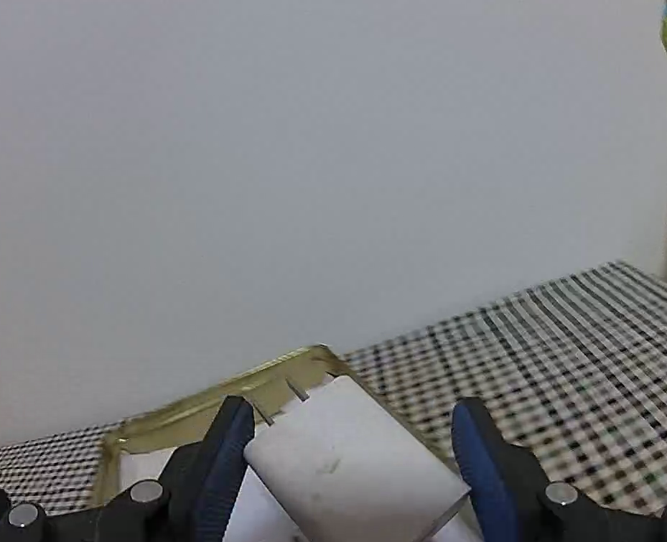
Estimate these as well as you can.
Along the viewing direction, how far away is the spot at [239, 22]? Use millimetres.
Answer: About 333 mm.
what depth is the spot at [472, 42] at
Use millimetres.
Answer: I'd estimate 358 mm.
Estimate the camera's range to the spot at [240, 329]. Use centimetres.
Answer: The camera is 42.1 cm from the spot at [240, 329].
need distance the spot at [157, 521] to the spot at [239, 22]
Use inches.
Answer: It comes to 14.7 in.
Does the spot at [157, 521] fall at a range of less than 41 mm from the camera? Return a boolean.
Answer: false
